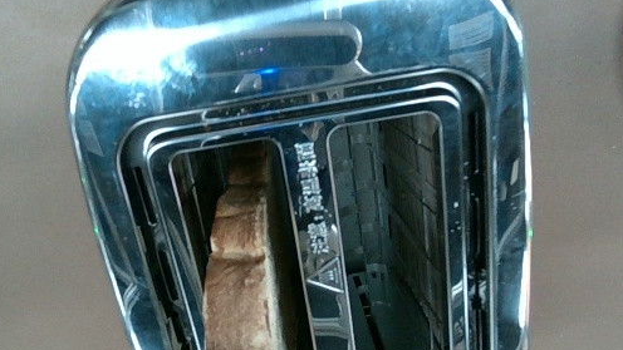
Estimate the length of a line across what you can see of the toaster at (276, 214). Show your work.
Actual span ~ 15.0 cm
Edge pixels: (93, 220), (530, 206)
Span in the image = sqrt((530 - 93)**2 + (220 - 206)**2) = 437 px
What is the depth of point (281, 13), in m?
0.142
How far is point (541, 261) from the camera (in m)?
0.378
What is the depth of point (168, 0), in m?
0.141
